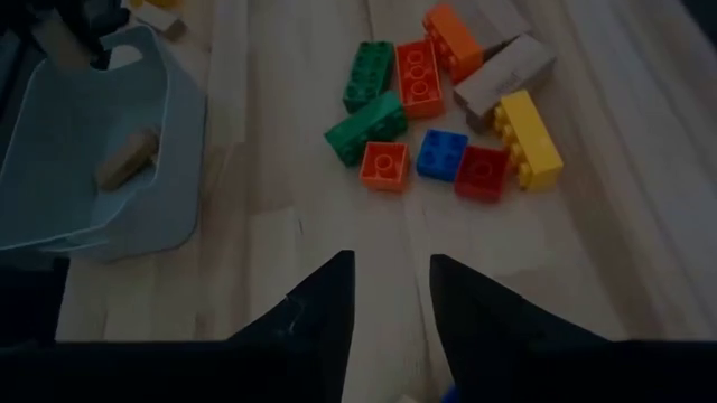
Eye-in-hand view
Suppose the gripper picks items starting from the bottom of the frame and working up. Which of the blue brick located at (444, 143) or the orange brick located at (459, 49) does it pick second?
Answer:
the orange brick
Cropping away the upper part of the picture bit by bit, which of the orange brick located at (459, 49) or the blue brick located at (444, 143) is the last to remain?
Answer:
the blue brick
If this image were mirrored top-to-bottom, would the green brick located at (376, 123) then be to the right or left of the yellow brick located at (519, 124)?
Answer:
left
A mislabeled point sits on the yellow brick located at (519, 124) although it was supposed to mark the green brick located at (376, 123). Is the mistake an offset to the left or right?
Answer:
right
